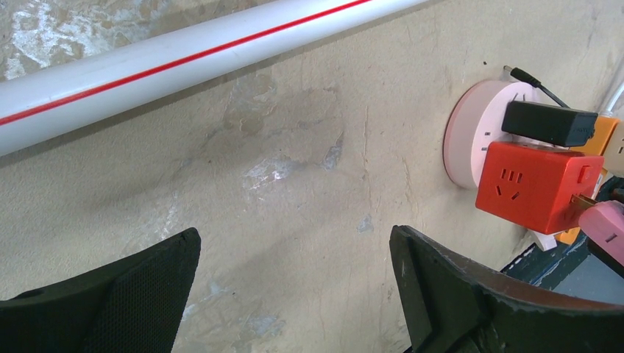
the white PVC pipe near [57, 99] lateral offset relative to the gripper: Left: 9.4 centimeters
remaining stroke from fingertips to the white PVC pipe near [57, 99]: 2.5 centimeters
